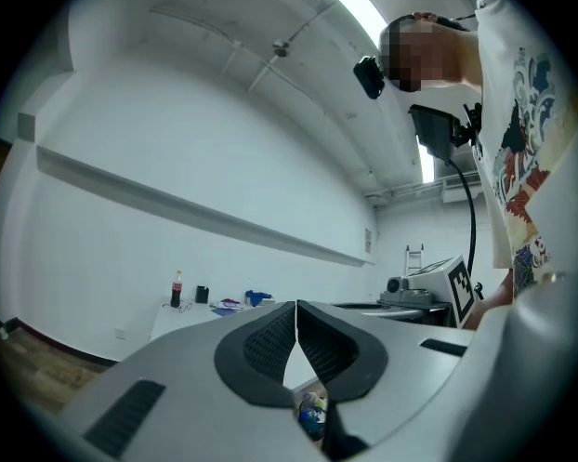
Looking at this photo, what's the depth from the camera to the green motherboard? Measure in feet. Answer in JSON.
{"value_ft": null}
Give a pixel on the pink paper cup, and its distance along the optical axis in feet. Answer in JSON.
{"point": null, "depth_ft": null}
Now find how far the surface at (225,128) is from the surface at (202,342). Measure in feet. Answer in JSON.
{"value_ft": 5.4}
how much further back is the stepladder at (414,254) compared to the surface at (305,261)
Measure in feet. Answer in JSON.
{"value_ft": 2.6}
